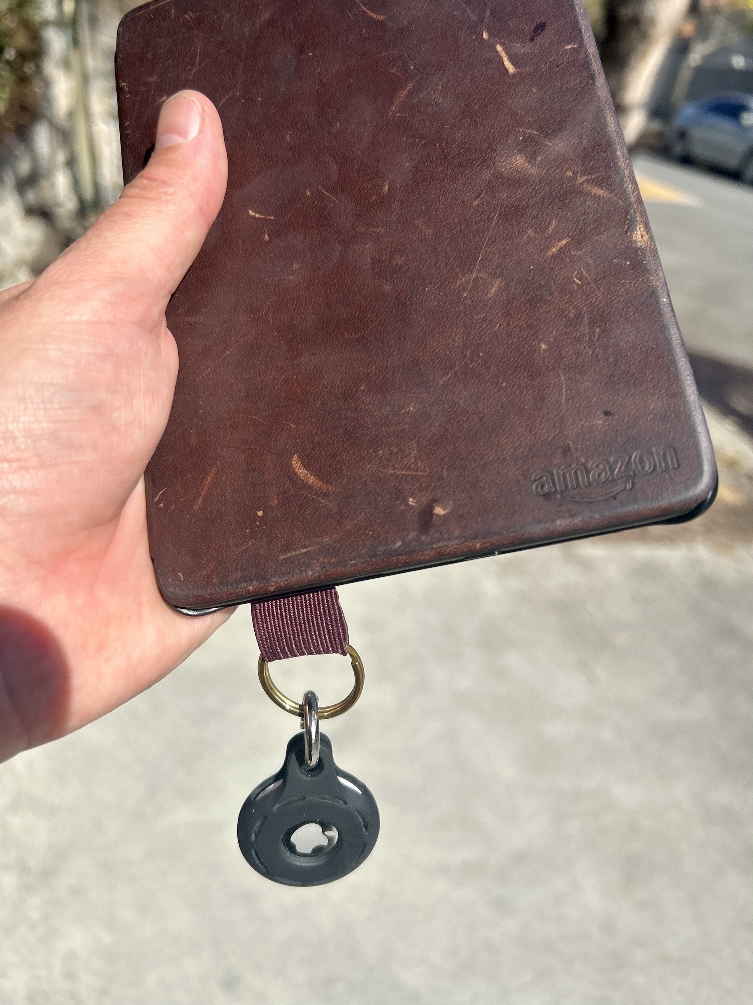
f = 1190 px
Operator: Determine the length of the amazon embossed logo at x=603, y=474.
(A) 1.8 inches (B) 1.3 inches
Robot: (B)
Operator: how wide the black silicone airtag holder at x=300, y=810 is?
(A) 1.2 inches (B) 0.6 inches
Robot: (A)
Operator: Give me the width of the brass ring at x=327, y=708, please.
(A) 0.9 inches (B) 0.5 inches
Robot: (A)
Operator: What depth would a depth sensor at the camera report for the amazon embossed logo at x=603, y=474?
(A) 10.1 inches (B) 19.5 inches
Robot: (A)
Operator: Please tell me the depth of the maroon elastic strap at x=300, y=625 as seen from the camera.
(A) 46.7 inches (B) 23.1 inches (C) 5.6 inches (D) 11.4 inches
Robot: (D)
